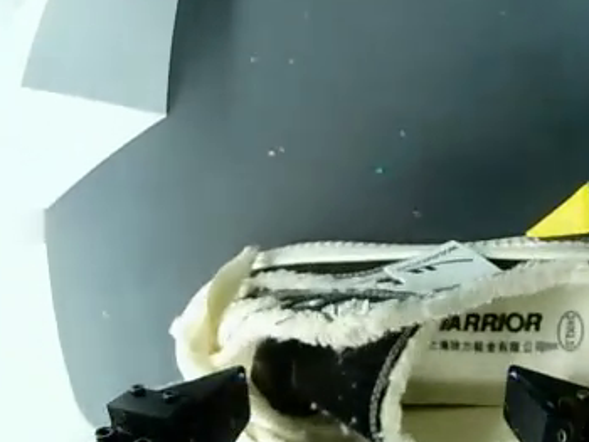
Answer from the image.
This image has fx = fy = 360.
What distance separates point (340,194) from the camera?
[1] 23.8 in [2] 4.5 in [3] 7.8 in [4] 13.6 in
3
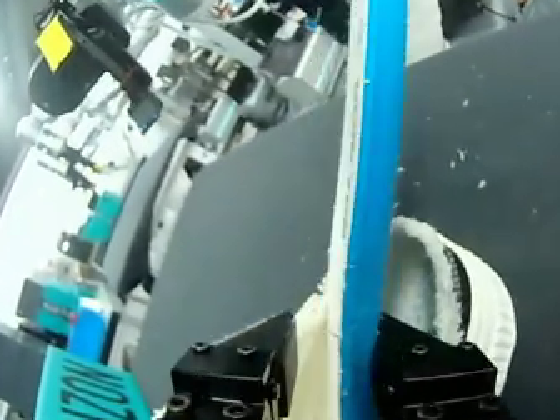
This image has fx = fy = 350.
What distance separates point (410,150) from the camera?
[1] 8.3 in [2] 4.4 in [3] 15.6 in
1
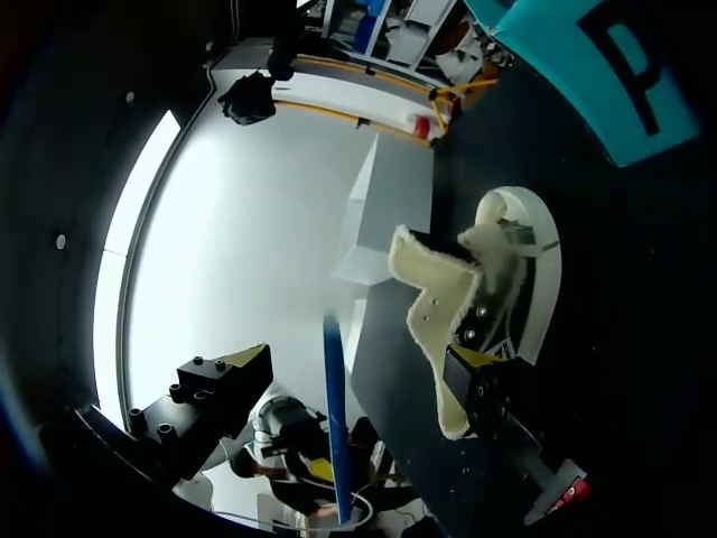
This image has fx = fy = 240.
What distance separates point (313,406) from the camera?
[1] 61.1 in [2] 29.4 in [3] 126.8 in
1
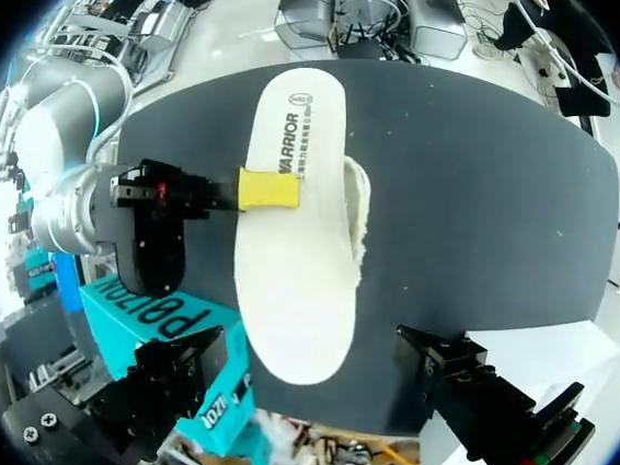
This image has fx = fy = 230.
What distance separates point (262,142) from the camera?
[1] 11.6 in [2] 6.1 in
2
